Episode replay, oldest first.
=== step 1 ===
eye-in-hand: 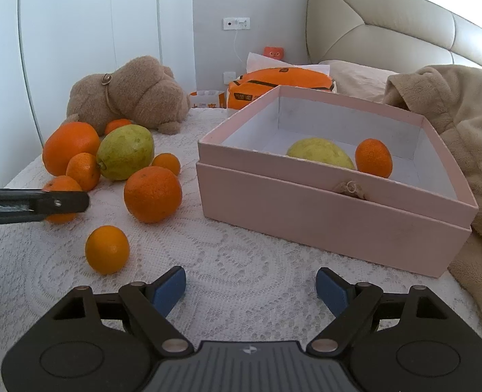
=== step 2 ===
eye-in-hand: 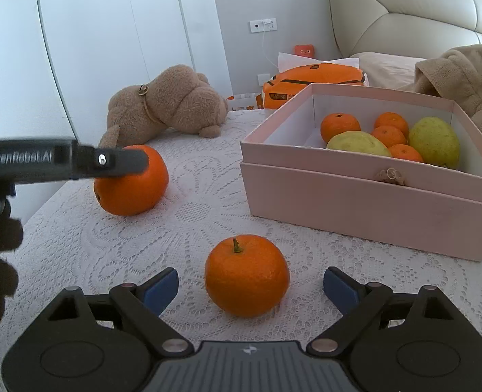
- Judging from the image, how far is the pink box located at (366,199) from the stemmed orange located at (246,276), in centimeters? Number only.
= 9.3
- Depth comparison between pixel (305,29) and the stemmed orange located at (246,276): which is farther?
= pixel (305,29)
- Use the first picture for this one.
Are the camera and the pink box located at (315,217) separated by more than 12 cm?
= Yes
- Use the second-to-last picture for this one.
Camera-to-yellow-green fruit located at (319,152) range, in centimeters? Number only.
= 17.7
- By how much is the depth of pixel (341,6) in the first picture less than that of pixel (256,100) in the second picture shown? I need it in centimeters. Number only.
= 57.5
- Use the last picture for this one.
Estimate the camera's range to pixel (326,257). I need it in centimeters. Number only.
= 16.7
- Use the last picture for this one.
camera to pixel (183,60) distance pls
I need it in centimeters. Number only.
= 113.1
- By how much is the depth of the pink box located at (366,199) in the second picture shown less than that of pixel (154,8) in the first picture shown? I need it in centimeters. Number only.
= 79.3
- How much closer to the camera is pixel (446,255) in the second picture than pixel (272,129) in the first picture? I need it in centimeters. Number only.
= 18.1
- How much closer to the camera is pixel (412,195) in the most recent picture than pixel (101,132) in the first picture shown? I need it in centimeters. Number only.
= 23.2
